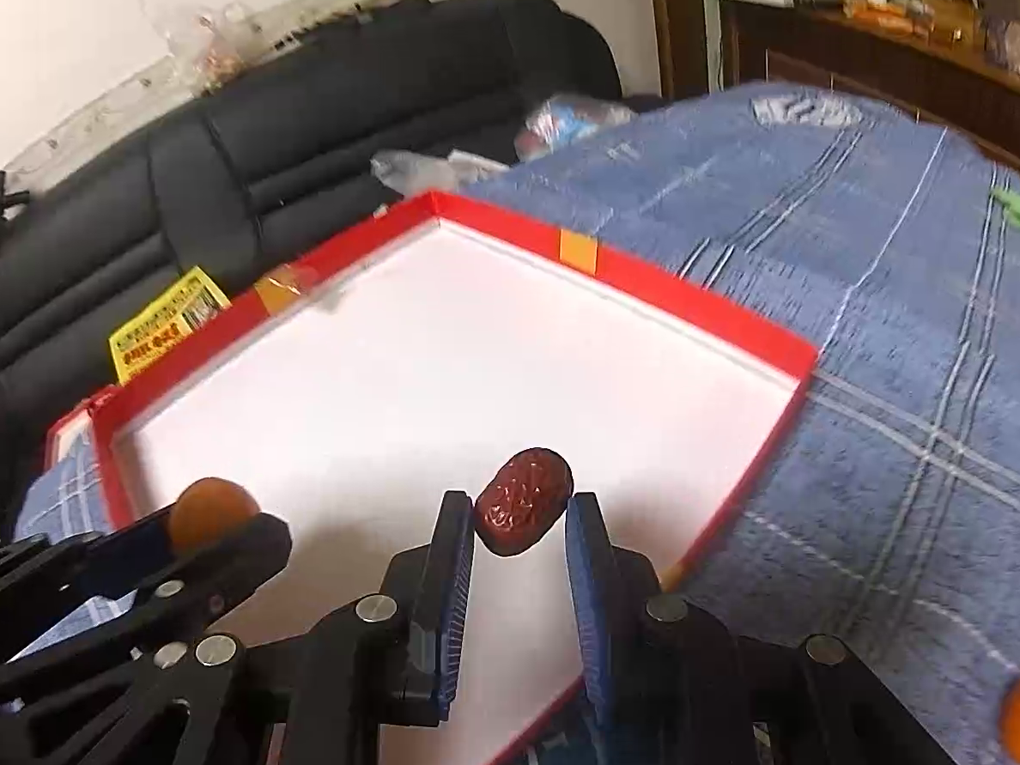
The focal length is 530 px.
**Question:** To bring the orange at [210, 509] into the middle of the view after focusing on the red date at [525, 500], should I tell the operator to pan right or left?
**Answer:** left

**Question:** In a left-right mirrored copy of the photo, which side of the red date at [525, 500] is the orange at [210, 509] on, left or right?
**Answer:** right

